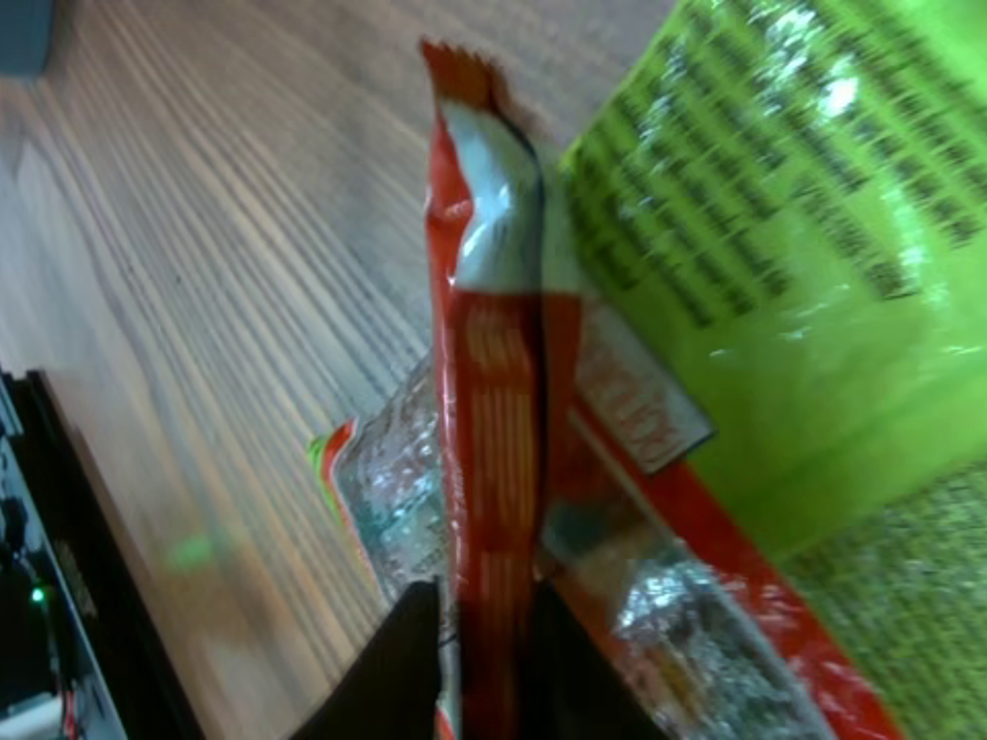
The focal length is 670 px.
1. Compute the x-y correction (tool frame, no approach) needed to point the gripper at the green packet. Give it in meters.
right 0.046 m and up 0.060 m
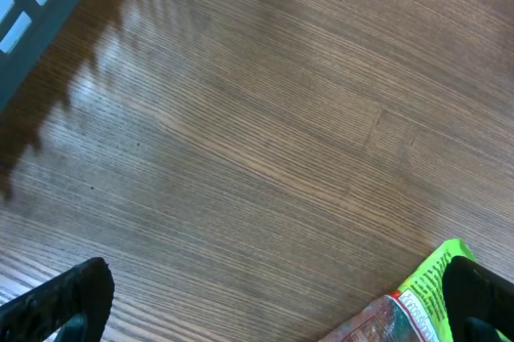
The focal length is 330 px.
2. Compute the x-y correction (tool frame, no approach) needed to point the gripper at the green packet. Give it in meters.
right 0.097 m and down 0.150 m
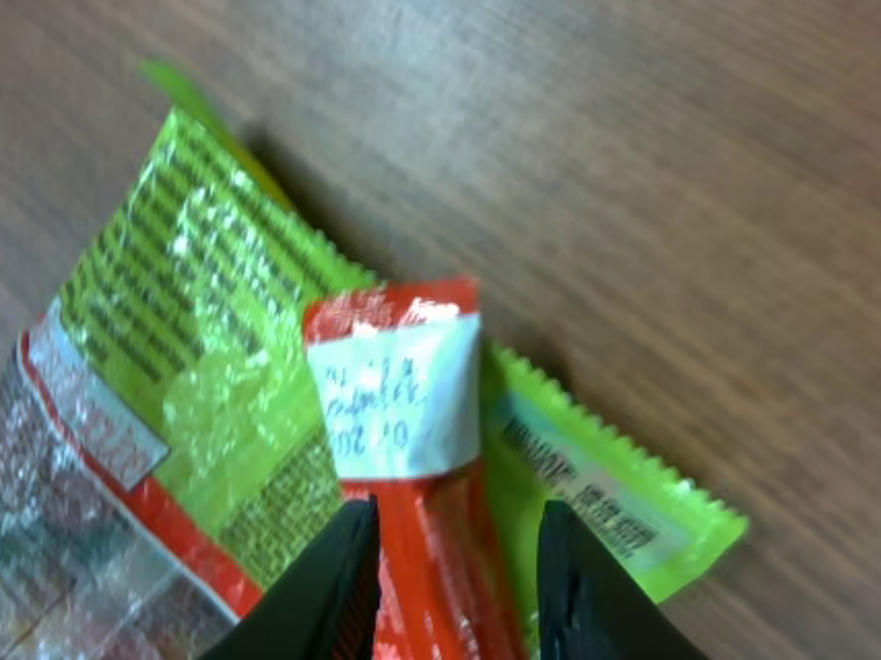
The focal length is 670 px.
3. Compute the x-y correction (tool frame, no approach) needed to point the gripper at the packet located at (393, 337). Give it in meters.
left 0.010 m and up 0.019 m
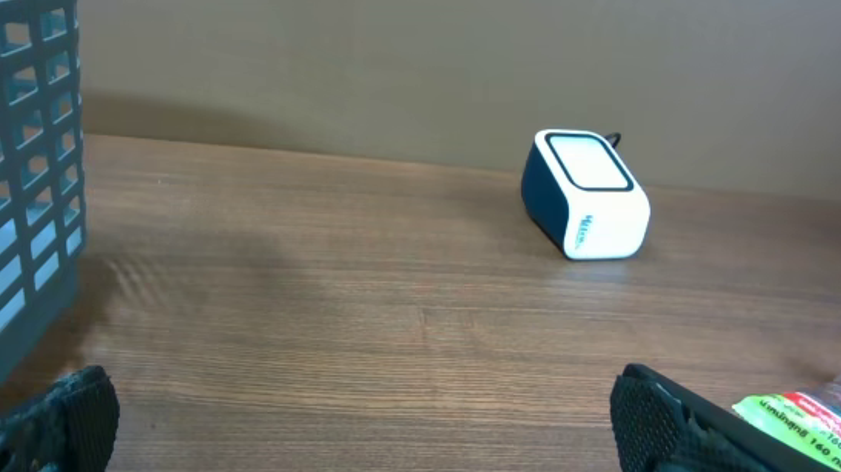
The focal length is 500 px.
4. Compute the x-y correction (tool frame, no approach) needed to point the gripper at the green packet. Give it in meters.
right 0.273 m and down 0.175 m
